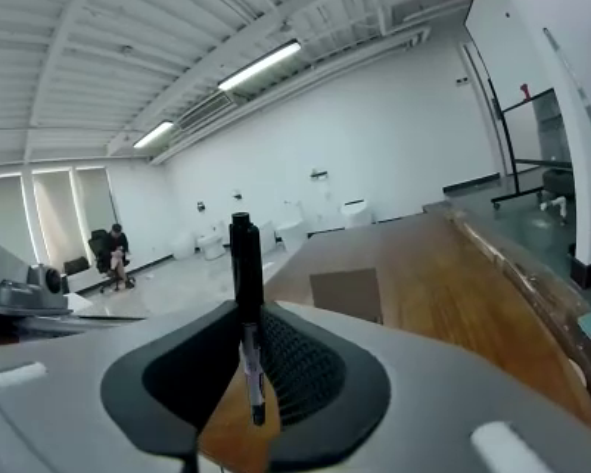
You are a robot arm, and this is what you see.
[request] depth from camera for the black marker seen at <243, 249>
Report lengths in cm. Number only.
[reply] 9.5
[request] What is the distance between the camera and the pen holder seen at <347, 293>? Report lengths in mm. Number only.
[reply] 269
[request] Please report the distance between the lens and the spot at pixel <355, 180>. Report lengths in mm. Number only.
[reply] 3208
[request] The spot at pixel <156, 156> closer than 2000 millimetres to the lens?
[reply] no
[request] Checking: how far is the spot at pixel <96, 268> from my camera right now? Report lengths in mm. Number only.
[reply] 3055
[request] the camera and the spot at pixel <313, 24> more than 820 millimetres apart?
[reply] yes
